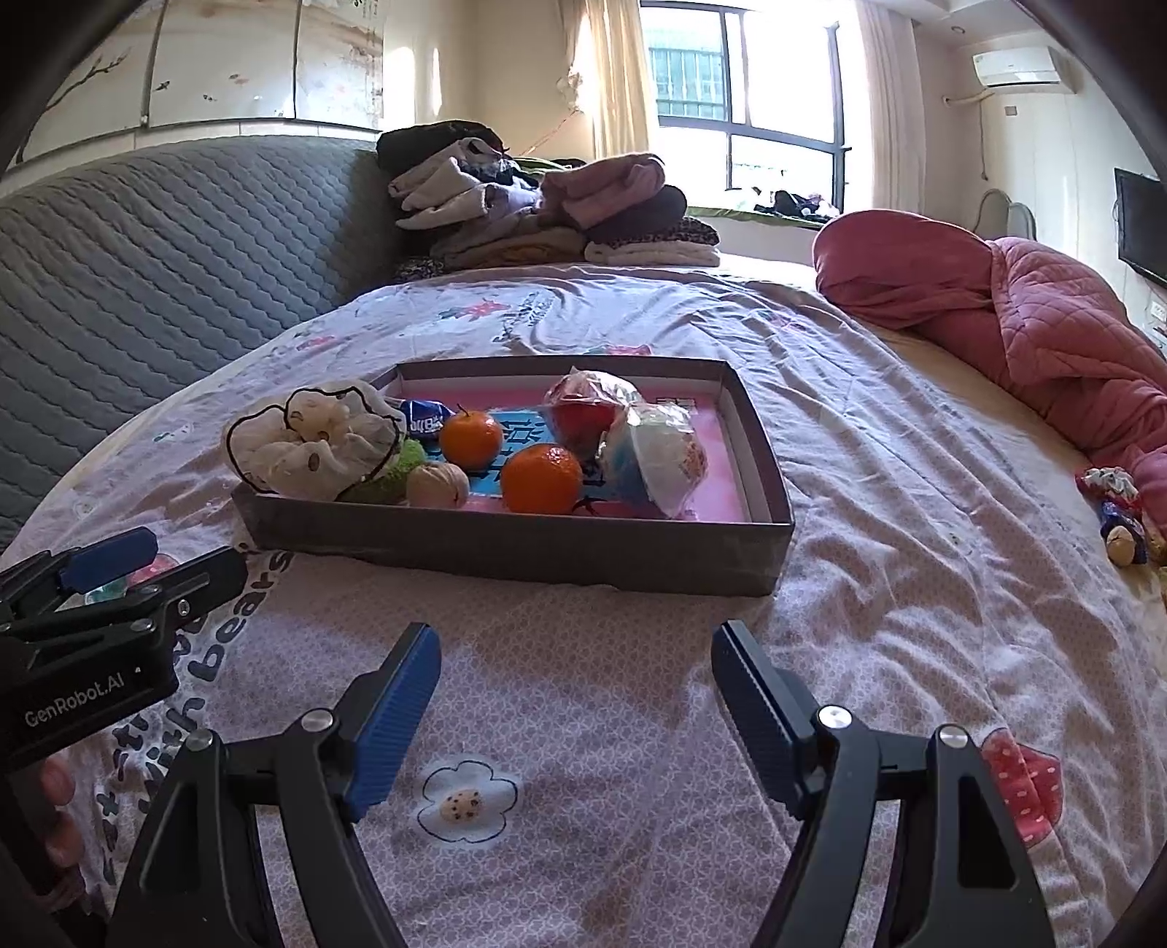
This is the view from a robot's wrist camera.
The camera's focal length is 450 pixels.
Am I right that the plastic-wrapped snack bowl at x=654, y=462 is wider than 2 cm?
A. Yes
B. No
A
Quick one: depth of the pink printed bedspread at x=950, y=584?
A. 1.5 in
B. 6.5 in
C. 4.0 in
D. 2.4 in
B
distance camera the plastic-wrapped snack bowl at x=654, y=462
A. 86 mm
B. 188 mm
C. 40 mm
B
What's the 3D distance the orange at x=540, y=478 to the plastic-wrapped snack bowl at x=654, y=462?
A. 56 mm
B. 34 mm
A
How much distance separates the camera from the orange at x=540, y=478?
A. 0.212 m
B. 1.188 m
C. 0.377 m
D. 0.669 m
A
